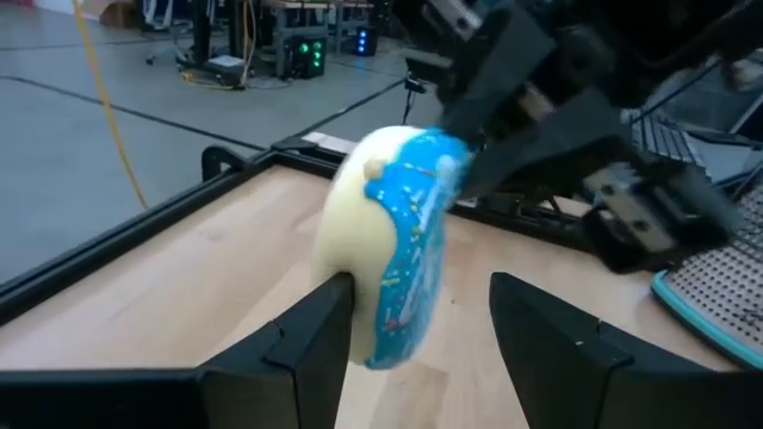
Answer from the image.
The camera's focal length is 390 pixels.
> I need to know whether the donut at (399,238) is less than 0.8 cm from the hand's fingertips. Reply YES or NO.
NO.
